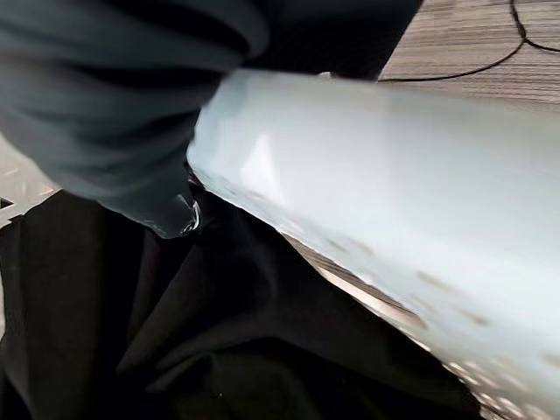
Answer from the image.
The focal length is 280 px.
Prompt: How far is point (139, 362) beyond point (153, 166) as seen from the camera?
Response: Roughly 2.7 cm.

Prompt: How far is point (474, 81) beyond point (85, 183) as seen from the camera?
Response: Roughly 51.6 cm.

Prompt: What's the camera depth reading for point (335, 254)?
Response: Estimated at 6.4 cm.

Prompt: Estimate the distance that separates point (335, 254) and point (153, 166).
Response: About 4.9 cm apart.

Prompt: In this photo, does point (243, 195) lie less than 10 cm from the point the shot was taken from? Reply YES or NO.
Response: YES

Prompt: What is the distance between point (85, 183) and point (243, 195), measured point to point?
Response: Straight line: 3.8 cm.

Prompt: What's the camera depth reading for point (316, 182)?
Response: Around 5.5 cm.

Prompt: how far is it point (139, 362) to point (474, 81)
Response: ~77.0 cm

